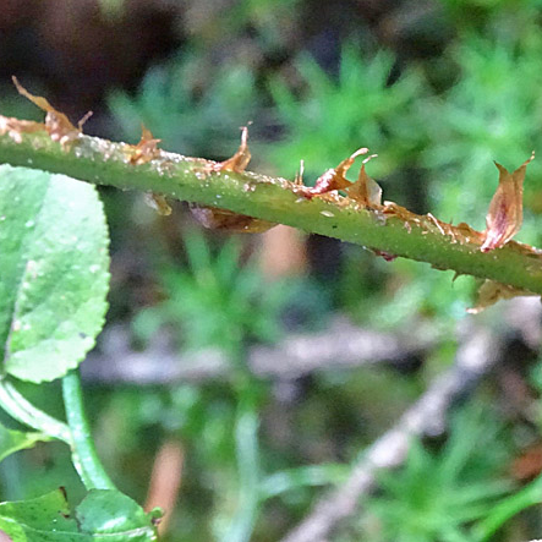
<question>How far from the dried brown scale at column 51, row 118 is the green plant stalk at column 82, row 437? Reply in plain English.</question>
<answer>Going straight from the green plant stalk at column 82, row 437 to the dried brown scale at column 51, row 118 covers 3 centimetres.</answer>
